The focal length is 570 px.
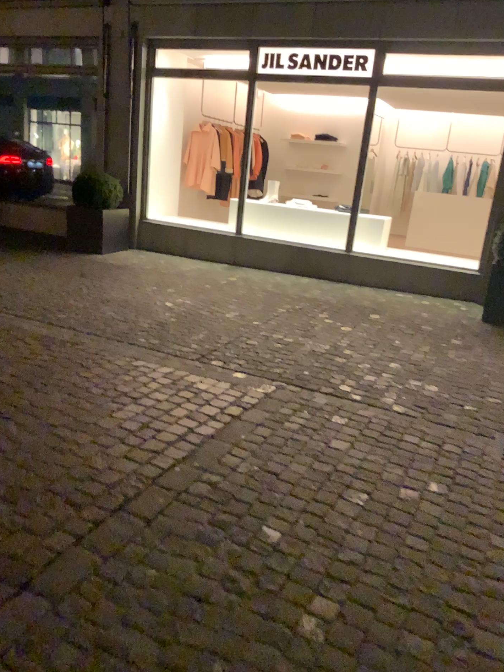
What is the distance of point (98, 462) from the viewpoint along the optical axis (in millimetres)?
2590

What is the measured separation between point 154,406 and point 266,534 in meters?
1.25

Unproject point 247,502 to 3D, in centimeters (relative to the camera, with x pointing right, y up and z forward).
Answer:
(-2, -70, 239)

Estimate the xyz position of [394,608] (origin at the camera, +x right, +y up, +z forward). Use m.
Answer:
(0.46, -0.88, 1.86)

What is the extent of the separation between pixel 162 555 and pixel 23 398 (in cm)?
155

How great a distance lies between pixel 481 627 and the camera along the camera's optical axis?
1.81 meters

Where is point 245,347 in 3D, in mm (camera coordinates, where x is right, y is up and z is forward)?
(-54, -91, 4392)

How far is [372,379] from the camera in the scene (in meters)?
3.95

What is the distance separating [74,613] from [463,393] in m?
2.93

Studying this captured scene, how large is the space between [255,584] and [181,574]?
10.0 inches

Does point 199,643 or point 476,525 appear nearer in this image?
point 199,643

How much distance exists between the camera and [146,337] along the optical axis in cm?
444

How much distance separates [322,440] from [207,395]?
2.60 feet

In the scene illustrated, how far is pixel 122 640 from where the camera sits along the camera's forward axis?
5.44ft

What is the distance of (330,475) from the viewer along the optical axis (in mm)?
2659

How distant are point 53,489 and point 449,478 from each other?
5.95 feet

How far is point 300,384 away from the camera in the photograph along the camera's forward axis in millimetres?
3752

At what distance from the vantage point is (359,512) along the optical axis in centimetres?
238

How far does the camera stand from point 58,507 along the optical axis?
2.25m
